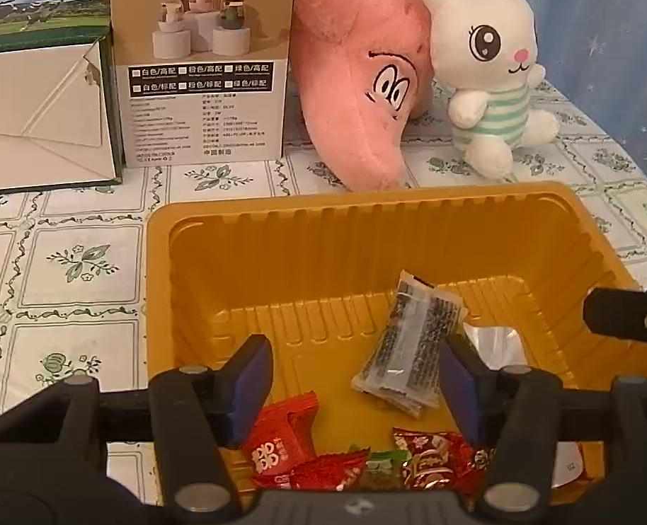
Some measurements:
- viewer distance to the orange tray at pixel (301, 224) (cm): 29.3
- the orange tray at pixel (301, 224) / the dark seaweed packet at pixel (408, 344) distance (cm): 8.9
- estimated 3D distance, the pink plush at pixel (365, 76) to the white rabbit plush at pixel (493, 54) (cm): 10.4
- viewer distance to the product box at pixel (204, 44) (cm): 35.0
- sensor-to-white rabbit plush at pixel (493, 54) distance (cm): 37.8
